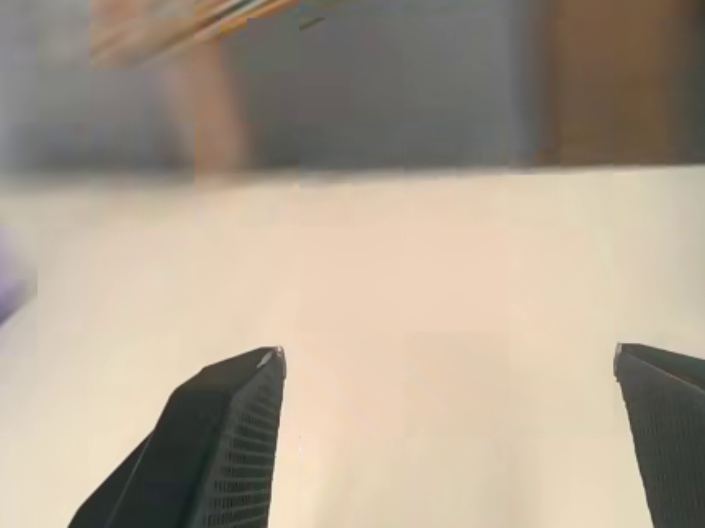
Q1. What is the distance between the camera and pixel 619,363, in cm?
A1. 10.1 cm

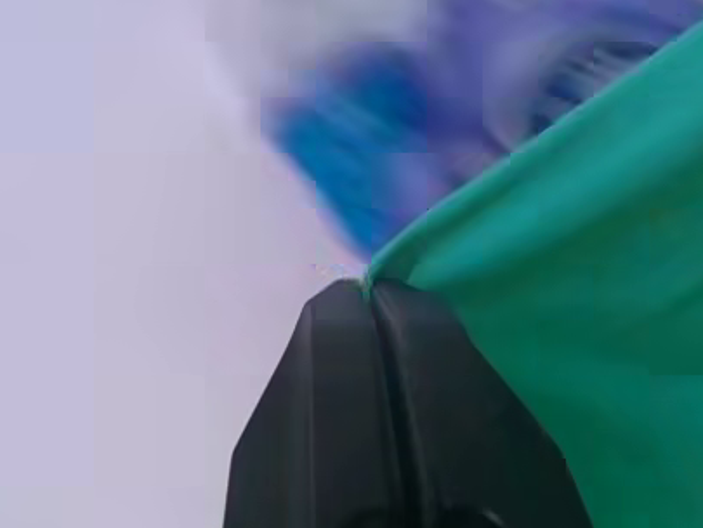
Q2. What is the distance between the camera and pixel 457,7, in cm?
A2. 42.2 cm

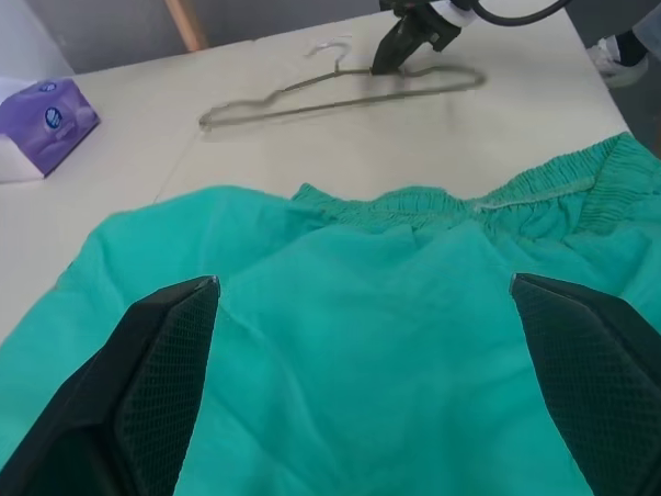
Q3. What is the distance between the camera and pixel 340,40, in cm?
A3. 51.3 cm

